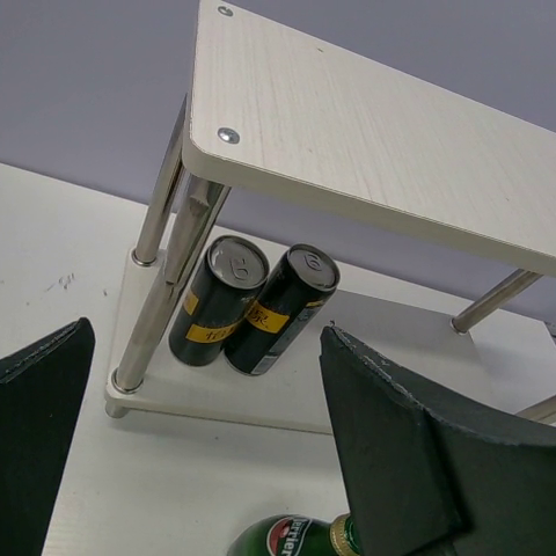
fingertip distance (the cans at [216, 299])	0.229 m
